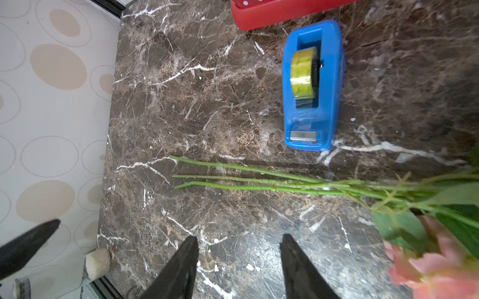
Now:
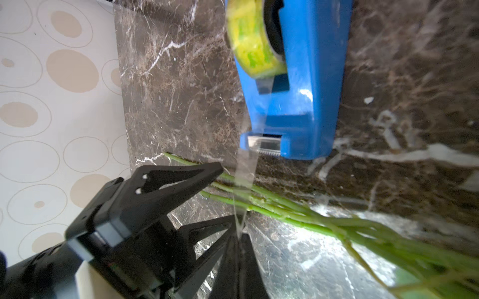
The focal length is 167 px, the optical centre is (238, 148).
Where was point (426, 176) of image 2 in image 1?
[381, 157]
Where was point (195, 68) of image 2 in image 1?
[224, 88]
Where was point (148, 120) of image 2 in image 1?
[151, 126]
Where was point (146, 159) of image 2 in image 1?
[137, 164]
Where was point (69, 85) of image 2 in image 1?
[52, 79]
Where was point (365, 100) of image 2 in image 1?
[351, 119]
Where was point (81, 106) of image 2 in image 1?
[60, 103]
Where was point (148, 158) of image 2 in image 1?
[141, 163]
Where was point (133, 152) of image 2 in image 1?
[115, 158]
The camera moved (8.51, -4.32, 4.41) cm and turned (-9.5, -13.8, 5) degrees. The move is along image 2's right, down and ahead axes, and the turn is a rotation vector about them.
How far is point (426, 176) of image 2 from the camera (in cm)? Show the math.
Match in image 1: (381, 157)
Lens distortion: small
With the camera's turn undone = (381, 157) rotated by (9.5, 13.8, -5) degrees = (473, 109)
Disparity in y = 109 − 176 = -67 px
Pixels from centre = 109 − 148 = -39 px
Depth = (focal length × move down − pixels from centre × move ahead) / disparity = (167 × (-4.32) − (-39) × 4.41) / (-67) = (-721.44 − (-171.99)) / (-67) = -549.45 / (-67) = 8.2 cm
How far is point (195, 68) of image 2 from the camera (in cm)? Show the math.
Match in image 1: (224, 88)
Lens distortion: small, but non-square pixels can throw off triangulation
Estimated depth ≈ 21.4 cm
